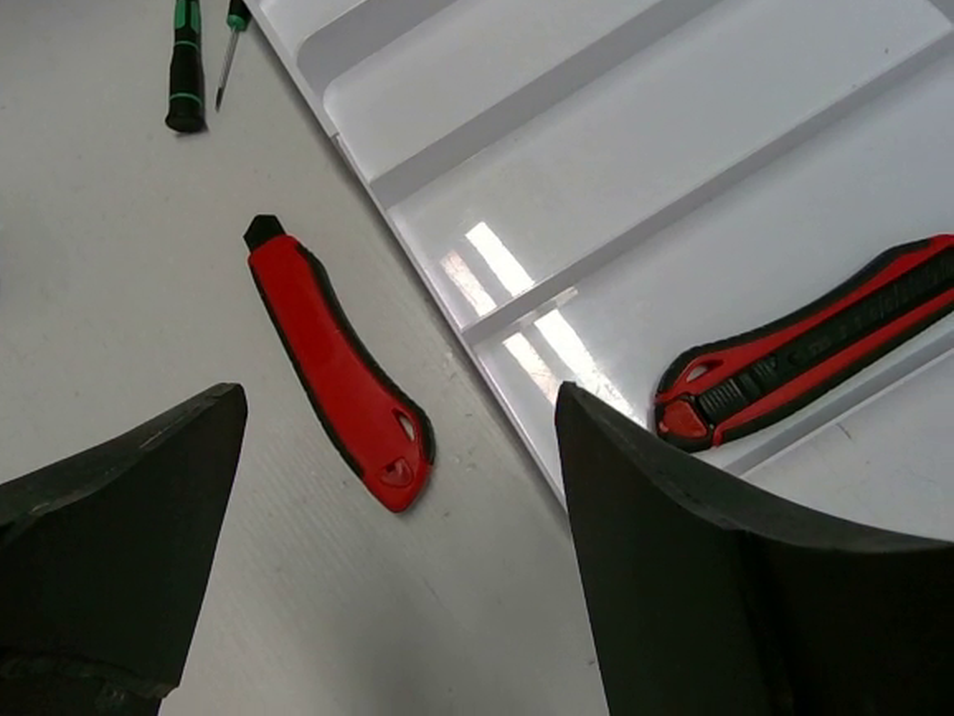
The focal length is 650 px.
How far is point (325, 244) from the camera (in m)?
0.323
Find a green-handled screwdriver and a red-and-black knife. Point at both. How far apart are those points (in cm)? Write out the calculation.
Green-handled screwdriver: at (185, 117), depth ≈ 33.8 cm
Red-and-black knife: at (732, 386), depth ≈ 25.4 cm
Difference across the image ≈ 28.1 cm
Depth difference = 33.8 - 25.4 = 8.4 cm
Distance = √(difference across the image² + depth difference²) = √(28.1² + 8.4²) = 29.3 cm
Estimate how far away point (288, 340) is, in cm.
29.7
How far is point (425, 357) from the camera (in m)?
0.301
